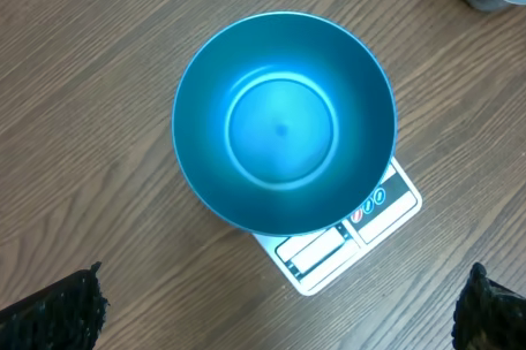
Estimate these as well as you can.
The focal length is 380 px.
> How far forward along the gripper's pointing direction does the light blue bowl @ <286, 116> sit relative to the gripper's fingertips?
roughly 10.0 inches
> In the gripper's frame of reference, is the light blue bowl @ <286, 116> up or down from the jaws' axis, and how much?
1.7 inches down
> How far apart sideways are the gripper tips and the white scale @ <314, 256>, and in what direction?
1.1 inches to the right
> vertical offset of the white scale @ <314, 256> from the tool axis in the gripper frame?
6.7 inches down
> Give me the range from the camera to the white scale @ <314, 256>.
roughly 14.2 inches
